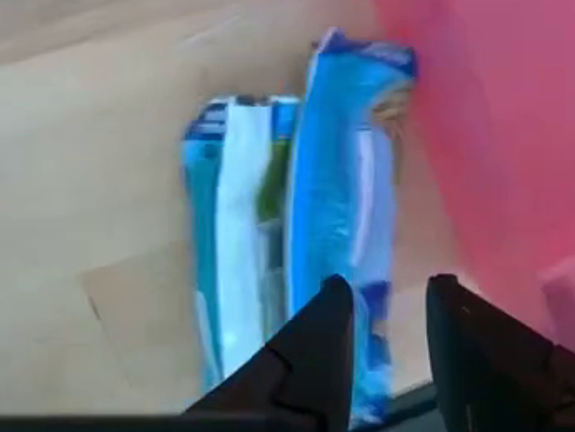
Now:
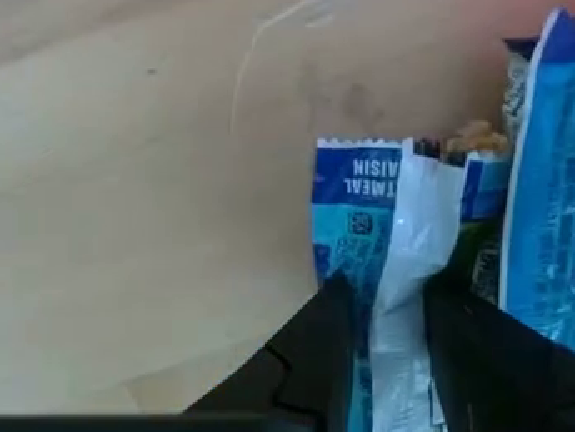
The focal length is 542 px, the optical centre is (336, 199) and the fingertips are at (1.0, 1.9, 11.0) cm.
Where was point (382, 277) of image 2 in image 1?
[220, 184]
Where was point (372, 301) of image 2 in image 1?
[215, 199]
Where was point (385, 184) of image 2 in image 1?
[224, 125]
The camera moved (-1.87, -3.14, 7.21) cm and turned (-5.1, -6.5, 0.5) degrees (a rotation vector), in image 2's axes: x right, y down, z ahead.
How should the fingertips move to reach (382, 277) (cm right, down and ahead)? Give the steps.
In image 1: (220, 184)
Lens distortion: small
Without the rotation = (220, 184) rotated by (5.1, 6.5, -0.5) degrees = (282, 137)
Disparity in y = 137 − 277 = -140 px
Pixels from centre = 137 − 199 = -62 px
Depth = (focal length × move down − pixels from centre × move ahead) / disparity = (542 × (-3.14) − (-62) × 7.21) / (-140) = (-1701.88 − (-447.02)) / (-140) = -1254.86 / (-140) = 9.0 cm
Right of the camera = (x − centre x) × depth / focal length = (382 − 336) × 9.0 / 542 = 0.8 cm
Down from the camera = (y − centre y) × depth / focal length = (277 − 199) × 9.0 / 542 = 1.3 cm
From the fingertips = (right, down, depth) − fingertips = (0.8, 1.3, 9.0) − (1.0, 1.9, 11.0) = (-0.2, -0.6, -2.0) cm
Would the fingertips close on that exact spot? maybe
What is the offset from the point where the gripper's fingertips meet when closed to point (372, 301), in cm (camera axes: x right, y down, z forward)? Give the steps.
In image 1: (215, 199)
Lens distortion: small
Without the rotation = (215, 199) rotated by (5.1, 6.5, -0.5) degrees = (278, 152)
Disparity in y = 152 − 301 = -149 px
Pixels from centre = 152 − 199 = -47 px
Depth = (focal length × move down − pixels from centre × move ahead) / disparity = (542 × (-3.14) − (-47) × 7.21) / (-149) = (-1701.88 − (-338.87)) / (-149) = -1363.01 / (-149) = 9.1 cm
Right of the camera = (x − centre x) × depth / focal length = (372 − 336) × 9.1 / 542 = 0.6 cm
Down from the camera = (y − centre y) × depth / focal length = (301 − 199) × 9.1 / 542 = 1.7 cm
From the fingertips = (right, down, depth) − fingertips = (0.6, 1.7, 9.1) − (1.0, 1.9, 11.0) = (-0.4, -0.2, -1.9) cm
Would the fingertips close on that exact spot? yes
